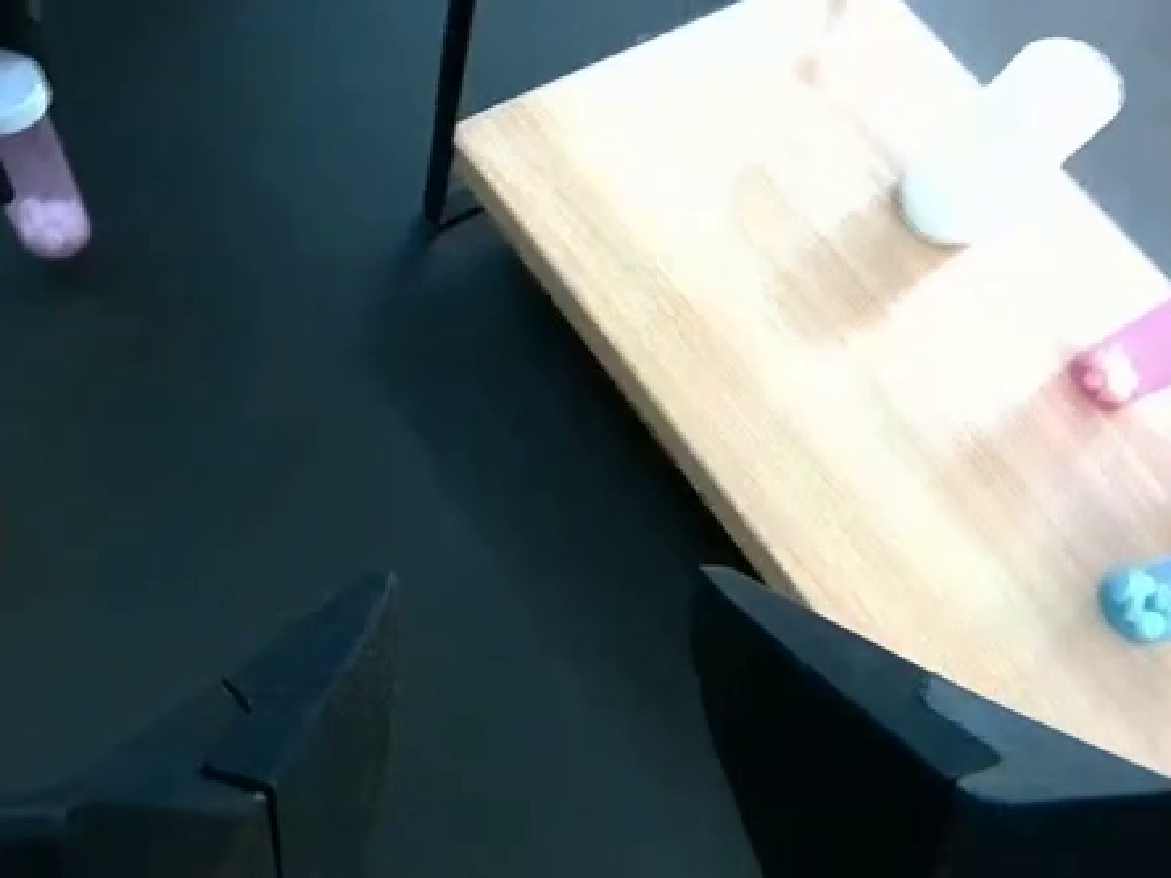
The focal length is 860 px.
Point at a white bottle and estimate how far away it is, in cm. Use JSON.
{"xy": [1048, 106], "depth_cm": 24.5}
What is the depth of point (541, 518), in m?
0.289
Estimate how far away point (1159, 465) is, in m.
0.278
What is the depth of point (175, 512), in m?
0.272
